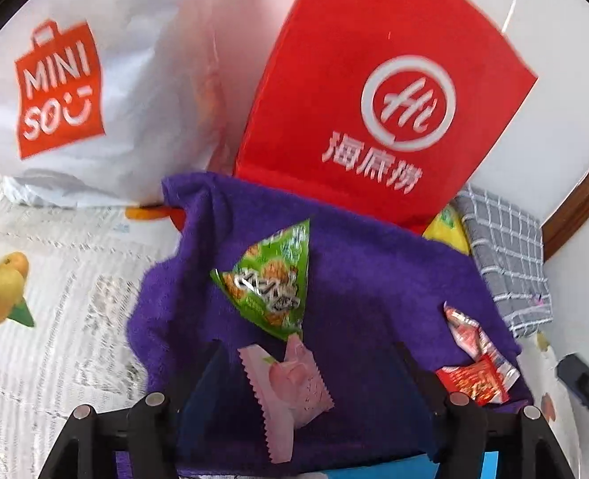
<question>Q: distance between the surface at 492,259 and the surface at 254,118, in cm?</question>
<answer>About 33.0 cm apart.</answer>
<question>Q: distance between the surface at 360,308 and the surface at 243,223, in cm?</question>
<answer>About 12.2 cm apart.</answer>
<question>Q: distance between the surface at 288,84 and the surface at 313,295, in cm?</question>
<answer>About 16.3 cm apart.</answer>
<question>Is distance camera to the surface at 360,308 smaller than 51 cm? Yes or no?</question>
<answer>yes</answer>
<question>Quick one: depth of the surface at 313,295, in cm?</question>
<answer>About 20.8 cm from the camera.</answer>
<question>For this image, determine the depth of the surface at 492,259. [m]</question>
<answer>The depth is 0.295 m.</answer>
